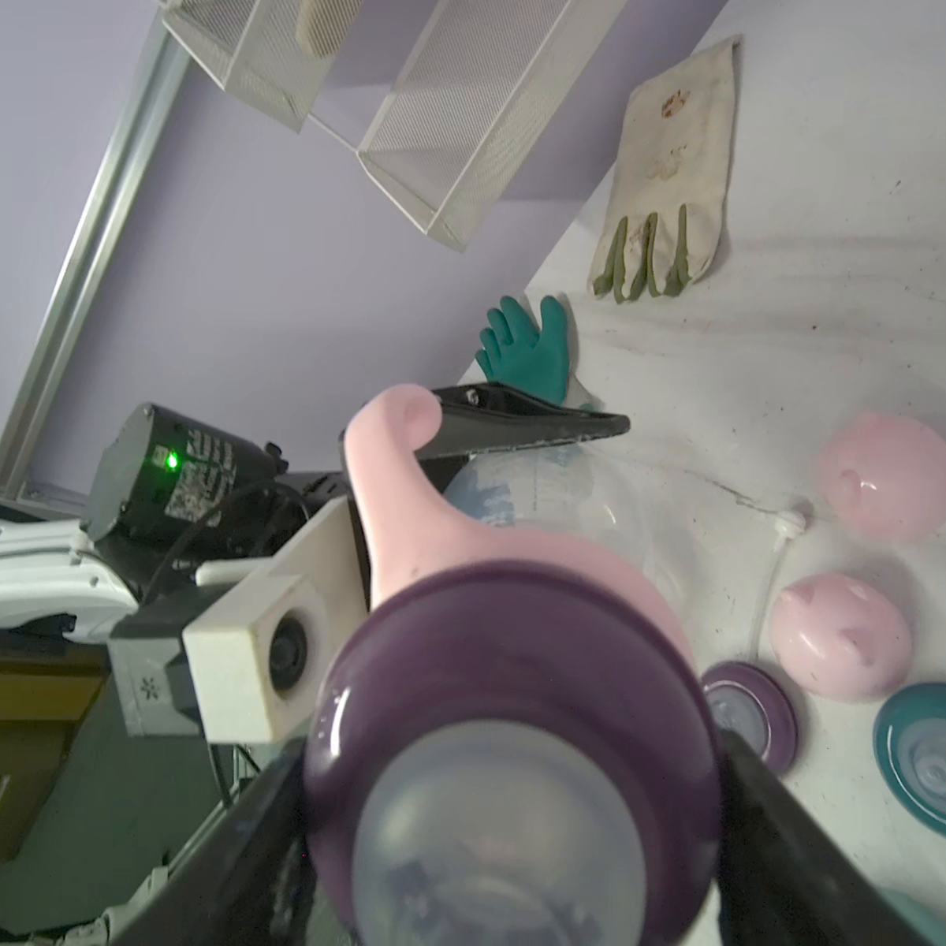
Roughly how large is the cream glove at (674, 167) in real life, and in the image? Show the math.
Actual size ≈ 24.2 cm
Edge pixels: (647, 289), (700, 52)
Apparent size = √((700 − 647)² + (289 − 52)²) = 243 px
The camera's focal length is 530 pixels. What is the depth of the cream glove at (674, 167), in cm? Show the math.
Distance = focal length × actual size / apparent size = 530 × 24.2 / 243 = 52.8 cm
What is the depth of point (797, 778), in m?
0.32
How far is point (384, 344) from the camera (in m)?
0.67
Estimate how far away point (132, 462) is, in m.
0.20
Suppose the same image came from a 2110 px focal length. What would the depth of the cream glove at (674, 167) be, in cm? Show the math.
Distance = focal length × actual size / apparent size = 2110 × 24.2 / 243 = 210.1 cm
